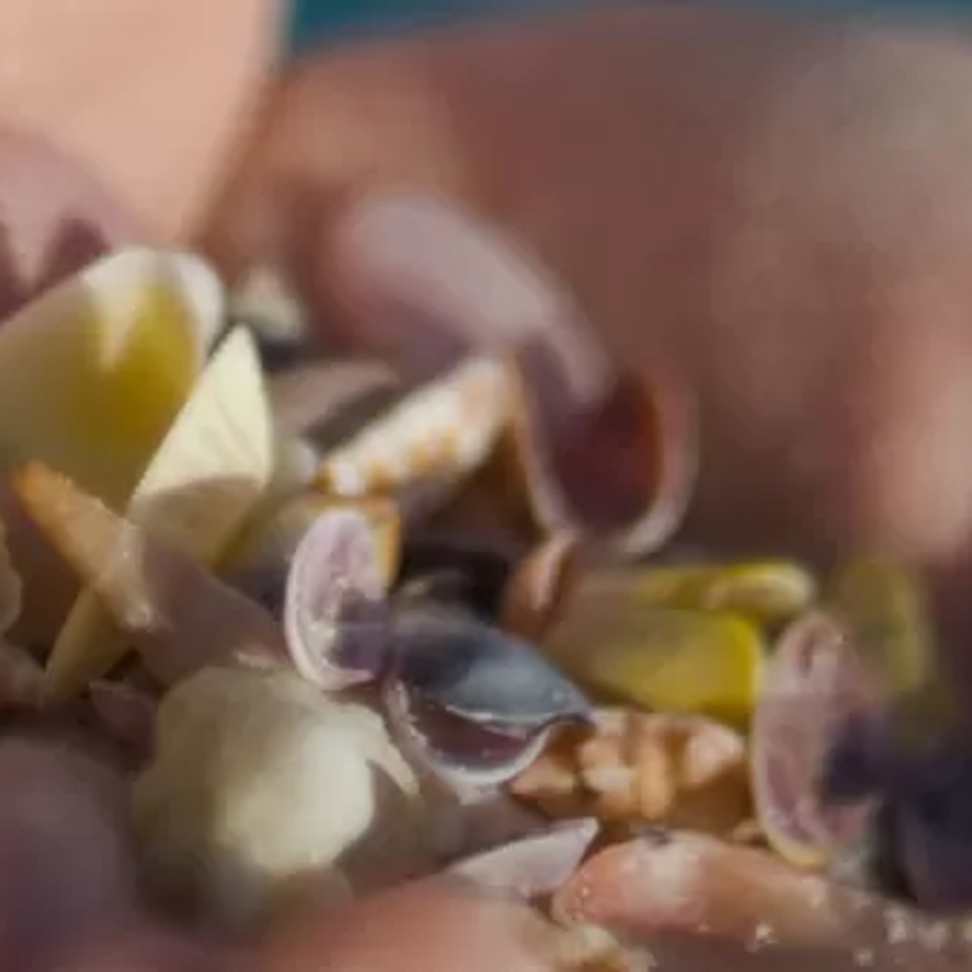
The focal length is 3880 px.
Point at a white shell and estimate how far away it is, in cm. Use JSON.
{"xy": [185, 496], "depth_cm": 24.2}
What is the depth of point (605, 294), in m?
0.29
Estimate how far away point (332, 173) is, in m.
0.30
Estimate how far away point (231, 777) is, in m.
0.21
